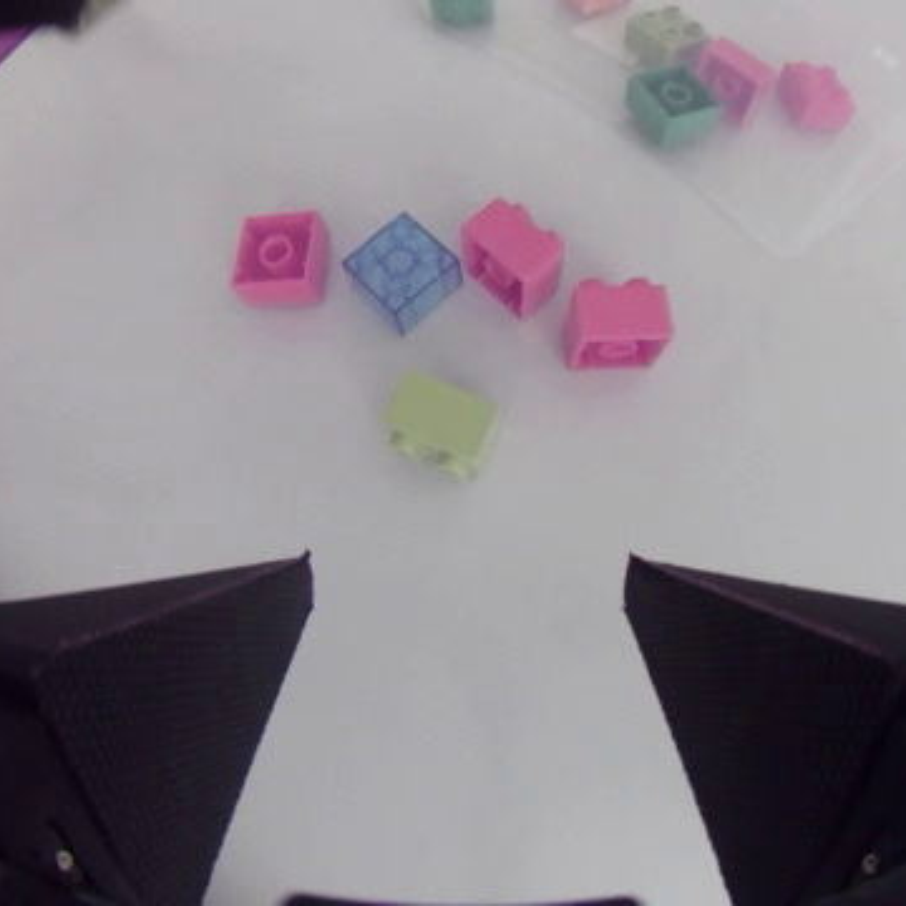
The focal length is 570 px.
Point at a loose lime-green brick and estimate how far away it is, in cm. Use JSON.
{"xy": [444, 421], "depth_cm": 17.1}
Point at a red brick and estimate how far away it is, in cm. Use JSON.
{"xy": [617, 320], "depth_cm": 17.6}
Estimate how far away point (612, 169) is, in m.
0.225
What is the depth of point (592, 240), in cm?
21.7
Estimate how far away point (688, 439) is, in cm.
19.8
